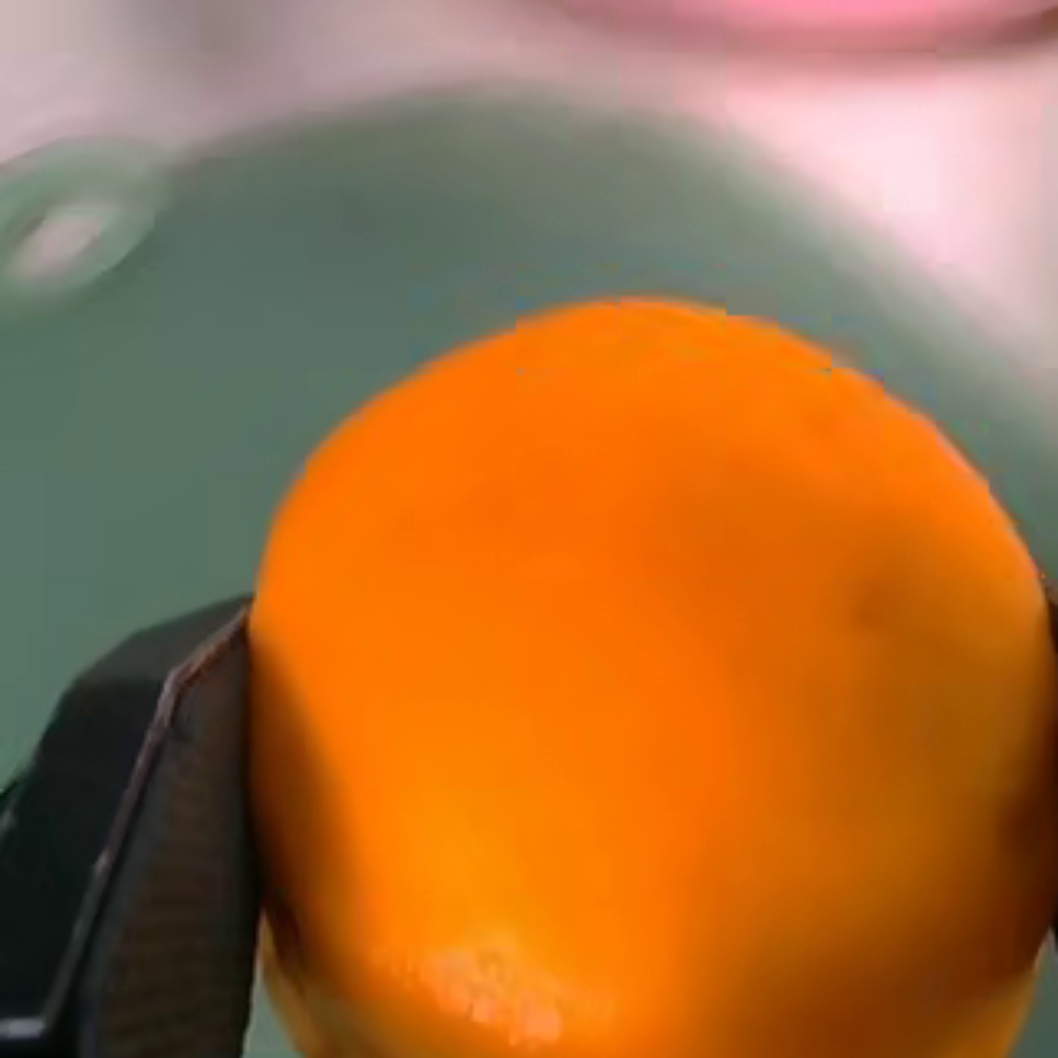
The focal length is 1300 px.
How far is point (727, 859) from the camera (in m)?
0.073
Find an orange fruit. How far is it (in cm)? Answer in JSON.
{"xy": [658, 714], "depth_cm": 7.6}
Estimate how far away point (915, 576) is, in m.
0.082
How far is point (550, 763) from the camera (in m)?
0.076
